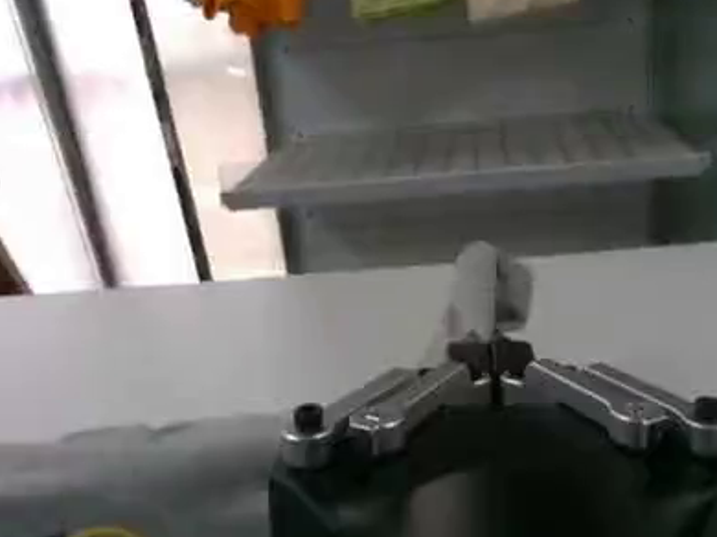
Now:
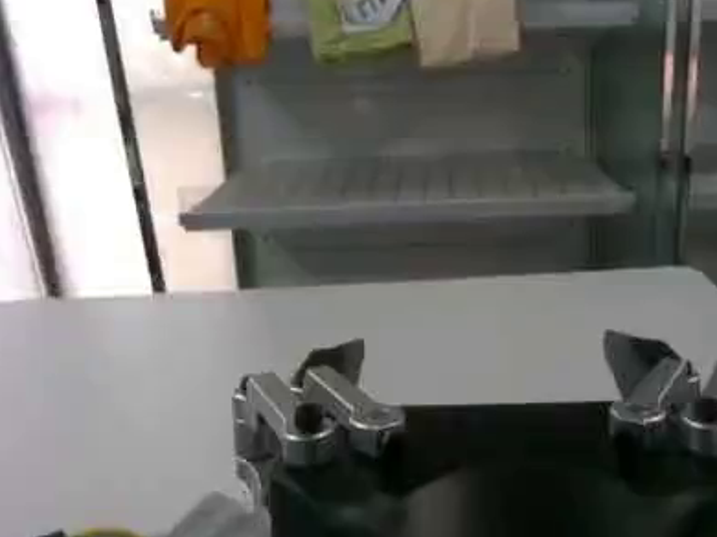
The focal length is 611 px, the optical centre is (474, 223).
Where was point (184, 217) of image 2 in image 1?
[226, 196]
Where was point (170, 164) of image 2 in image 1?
[210, 141]
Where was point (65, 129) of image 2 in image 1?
[107, 111]
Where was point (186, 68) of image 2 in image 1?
[223, 41]
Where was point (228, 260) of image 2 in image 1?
[274, 240]
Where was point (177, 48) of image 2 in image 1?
[209, 16]
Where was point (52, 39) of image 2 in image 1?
[88, 18]
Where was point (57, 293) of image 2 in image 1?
[110, 276]
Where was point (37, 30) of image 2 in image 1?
[73, 9]
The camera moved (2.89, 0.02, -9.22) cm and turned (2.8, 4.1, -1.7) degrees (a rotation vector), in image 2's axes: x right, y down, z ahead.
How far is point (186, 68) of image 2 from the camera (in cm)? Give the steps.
In image 1: (223, 41)
Lens distortion: small
With the camera's turn undone = (223, 41) rotated by (-2.8, -4.1, 1.7) degrees = (179, 60)
Disparity in y = 60 − 68 = -8 px, too small to triangulate
Depth ≈ 167.7 cm
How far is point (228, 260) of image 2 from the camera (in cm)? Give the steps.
In image 1: (274, 240)
Lens distortion: small
With the camera's turn undone = (274, 240) rotated by (-2.8, -4.1, 1.7) degrees = (223, 264)
Disparity in x = 223 − 228 = -5 px, too small to triangulate
Depth ≈ 183.9 cm
